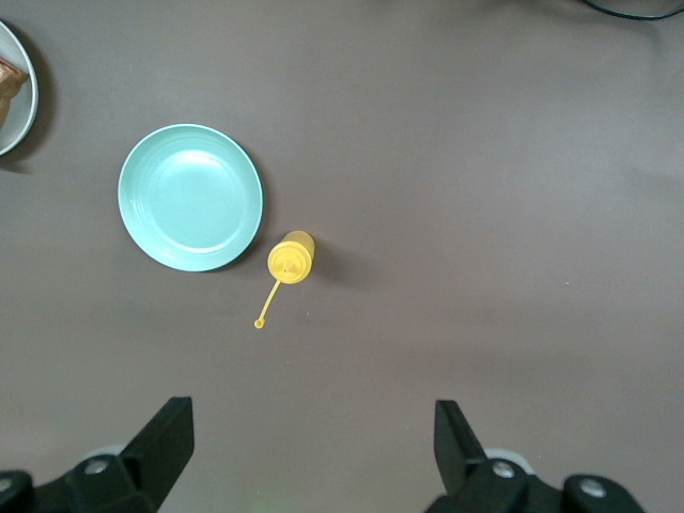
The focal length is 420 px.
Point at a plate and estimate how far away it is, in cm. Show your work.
Position in the image: (190, 198)
Edge pixels: (190, 124), (190, 270)
Span in the image = 270 - 124 = 146 px
True span ≈ 19.9 cm
Depth = focal length * true span / span in the image = 420 * 19.9 / 146 = 57.2 cm
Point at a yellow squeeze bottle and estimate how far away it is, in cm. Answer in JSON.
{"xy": [291, 259], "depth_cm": 44.5}
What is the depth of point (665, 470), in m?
0.647
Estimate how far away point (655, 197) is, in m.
0.576
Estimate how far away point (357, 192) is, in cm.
58.0
